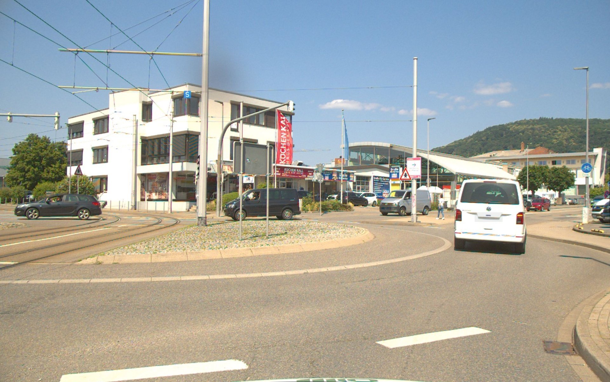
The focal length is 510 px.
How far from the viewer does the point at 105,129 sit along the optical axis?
62.9 metres

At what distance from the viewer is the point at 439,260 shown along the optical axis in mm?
12038

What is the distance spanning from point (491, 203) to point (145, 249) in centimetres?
888

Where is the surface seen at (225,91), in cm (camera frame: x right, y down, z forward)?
(-852, -926, 5185)

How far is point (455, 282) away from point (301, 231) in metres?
9.03

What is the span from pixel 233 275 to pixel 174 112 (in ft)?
142

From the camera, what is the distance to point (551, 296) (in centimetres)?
792

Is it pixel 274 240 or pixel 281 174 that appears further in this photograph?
pixel 281 174

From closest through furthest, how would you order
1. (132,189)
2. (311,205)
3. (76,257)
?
(76,257) < (311,205) < (132,189)

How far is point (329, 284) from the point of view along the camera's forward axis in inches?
346

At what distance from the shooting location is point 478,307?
23.0ft

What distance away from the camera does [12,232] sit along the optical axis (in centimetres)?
1959

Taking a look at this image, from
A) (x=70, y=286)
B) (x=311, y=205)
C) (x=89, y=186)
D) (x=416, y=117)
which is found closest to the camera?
(x=70, y=286)

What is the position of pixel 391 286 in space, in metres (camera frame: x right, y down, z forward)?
(1.37, 1.57, 8.59)

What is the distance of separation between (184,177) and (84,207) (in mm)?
22215

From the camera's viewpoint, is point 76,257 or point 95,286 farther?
point 76,257

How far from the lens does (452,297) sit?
25.1ft

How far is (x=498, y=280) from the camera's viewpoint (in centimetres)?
933

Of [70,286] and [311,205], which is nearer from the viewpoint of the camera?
[70,286]

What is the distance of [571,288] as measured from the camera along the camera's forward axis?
860 cm

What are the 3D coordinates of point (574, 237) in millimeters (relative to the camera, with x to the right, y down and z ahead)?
(9807, 1739, 19044)

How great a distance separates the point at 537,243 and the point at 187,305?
14.0m

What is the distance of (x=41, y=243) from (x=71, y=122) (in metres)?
59.7
